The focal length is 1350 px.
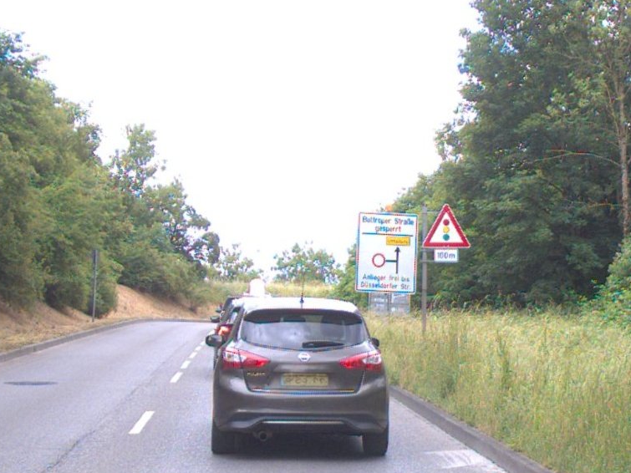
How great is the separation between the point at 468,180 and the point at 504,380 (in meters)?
30.5

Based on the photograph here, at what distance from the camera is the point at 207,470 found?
12.3 meters

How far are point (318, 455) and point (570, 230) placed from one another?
33606 mm

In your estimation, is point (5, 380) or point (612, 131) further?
point (612, 131)

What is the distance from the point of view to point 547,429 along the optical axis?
12.2 m

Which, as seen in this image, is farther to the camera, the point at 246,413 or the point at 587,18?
the point at 587,18

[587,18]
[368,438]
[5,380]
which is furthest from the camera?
[587,18]

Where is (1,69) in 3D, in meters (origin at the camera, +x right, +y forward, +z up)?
(-8.39, 37.23, 4.24)

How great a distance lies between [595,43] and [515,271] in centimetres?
794

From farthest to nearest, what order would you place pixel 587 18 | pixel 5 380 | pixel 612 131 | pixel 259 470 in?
pixel 612 131, pixel 587 18, pixel 5 380, pixel 259 470

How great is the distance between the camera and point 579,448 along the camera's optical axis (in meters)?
10.9

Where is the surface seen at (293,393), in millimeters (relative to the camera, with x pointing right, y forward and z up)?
(-202, 12867, -1426)

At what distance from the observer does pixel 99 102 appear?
52.3 metres

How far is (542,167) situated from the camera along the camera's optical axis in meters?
44.9

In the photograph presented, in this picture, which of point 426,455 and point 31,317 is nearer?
point 426,455

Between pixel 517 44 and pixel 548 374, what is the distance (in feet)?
106

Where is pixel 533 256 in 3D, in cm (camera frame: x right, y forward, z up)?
(685, 4210, -60)

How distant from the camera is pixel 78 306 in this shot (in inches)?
2170

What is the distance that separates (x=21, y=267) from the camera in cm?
4346

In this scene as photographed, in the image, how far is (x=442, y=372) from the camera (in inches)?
722

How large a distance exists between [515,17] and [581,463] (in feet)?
114

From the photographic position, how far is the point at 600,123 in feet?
143

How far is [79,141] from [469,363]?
36164 mm
